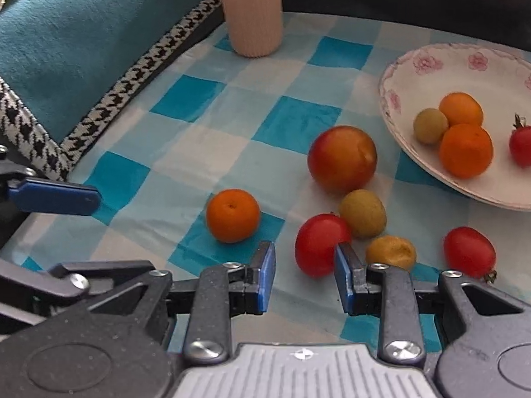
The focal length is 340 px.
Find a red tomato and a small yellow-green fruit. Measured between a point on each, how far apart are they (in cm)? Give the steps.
Red tomato: pixel (317, 238), depth: about 15.5 cm
Small yellow-green fruit: pixel (430, 124), depth: about 21.4 cm
Difference in the image plane: about 10.1 cm
Depth difference = 21.4 - 15.5 = 5.9 cm
Straight-line distance = sqrt(difference in the image plane^2 + depth difference^2) = sqrt(10.1^2 + 5.9^2) = 11.7 cm
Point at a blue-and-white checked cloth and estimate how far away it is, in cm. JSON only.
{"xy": [222, 120], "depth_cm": 27.0}
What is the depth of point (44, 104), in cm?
19.6
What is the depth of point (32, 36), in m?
0.172
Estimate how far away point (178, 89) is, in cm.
30.2
